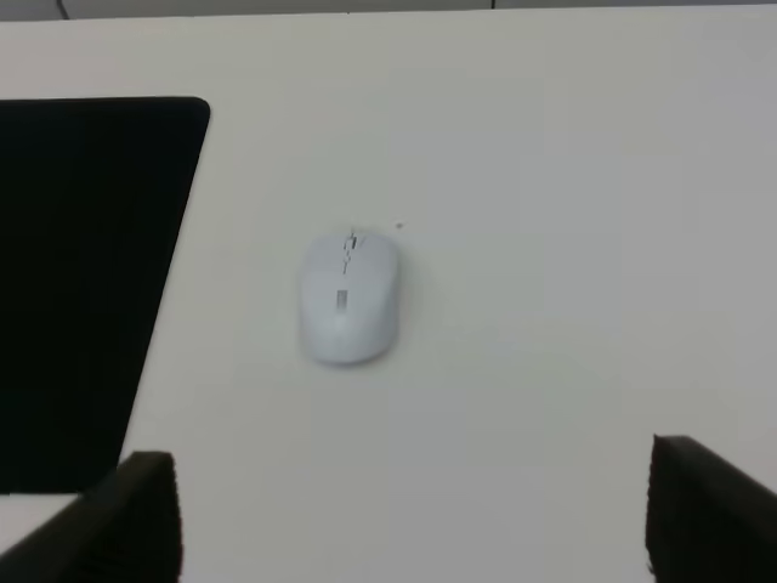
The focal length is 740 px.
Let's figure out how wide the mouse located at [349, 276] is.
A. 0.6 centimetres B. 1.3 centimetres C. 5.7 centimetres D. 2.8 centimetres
C
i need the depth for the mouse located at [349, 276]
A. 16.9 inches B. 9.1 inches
A
